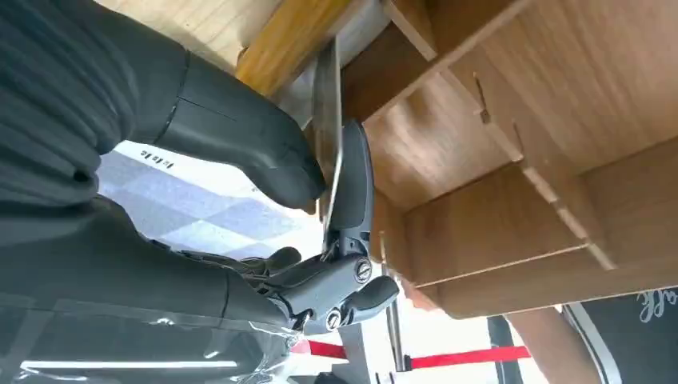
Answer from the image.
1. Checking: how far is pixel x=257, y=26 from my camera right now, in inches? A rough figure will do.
8 inches.
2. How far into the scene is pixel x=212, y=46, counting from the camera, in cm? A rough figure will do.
20 centimeters.
